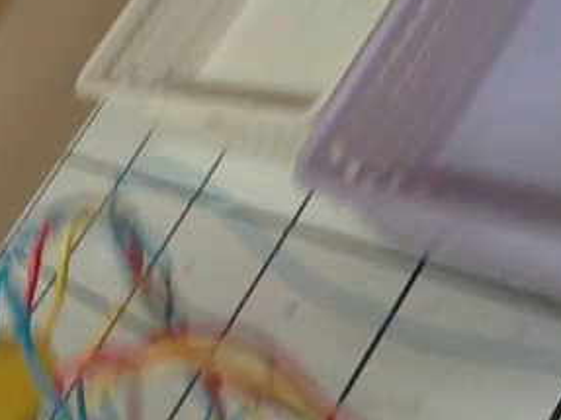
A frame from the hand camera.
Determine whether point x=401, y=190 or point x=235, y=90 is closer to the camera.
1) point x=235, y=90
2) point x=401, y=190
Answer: 2
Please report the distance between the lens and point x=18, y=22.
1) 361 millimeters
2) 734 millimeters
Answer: 2
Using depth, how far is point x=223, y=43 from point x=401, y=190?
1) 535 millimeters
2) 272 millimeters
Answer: 2
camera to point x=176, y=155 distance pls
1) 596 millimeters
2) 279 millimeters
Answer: 1
